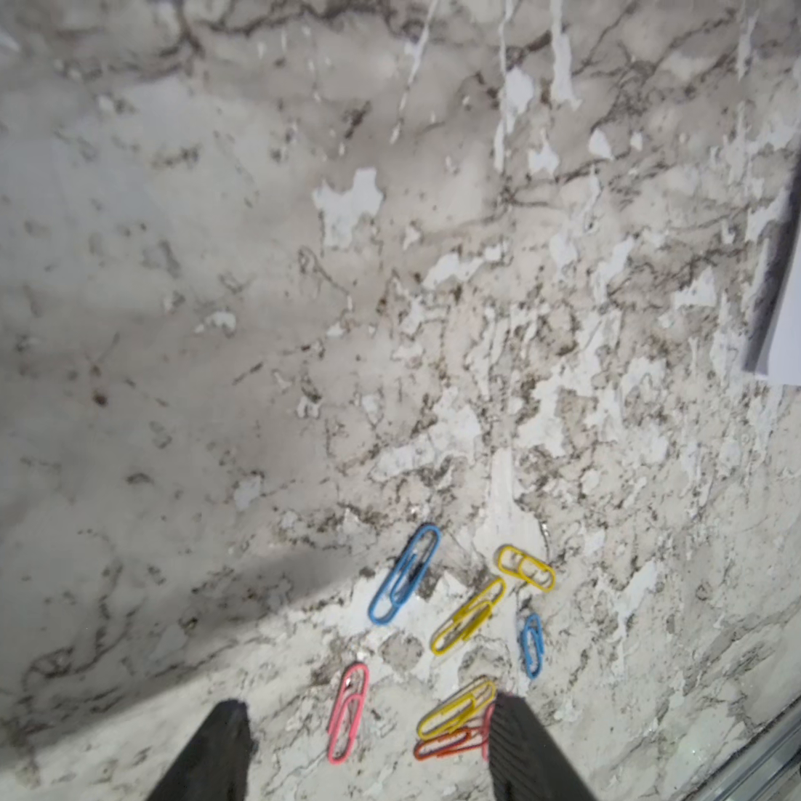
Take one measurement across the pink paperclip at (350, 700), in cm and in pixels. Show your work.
Real size ≈ 2.8 cm
Edges: (333, 764), (361, 662)
Size in the image = √((361 - 333)² + (764 - 662)²) = 106 px
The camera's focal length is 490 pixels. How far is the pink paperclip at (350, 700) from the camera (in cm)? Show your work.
Distance from the camera = focal length × real size / size in the image = 490 × 2.8 / 106 = 12.9 cm
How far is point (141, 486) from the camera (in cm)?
9.1
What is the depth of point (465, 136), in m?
0.104
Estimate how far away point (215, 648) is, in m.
0.106
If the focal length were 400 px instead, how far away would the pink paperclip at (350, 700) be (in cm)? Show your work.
Distance from the camera = focal length × real size / size in the image = 400 × 2.8 / 106 = 10.6 cm
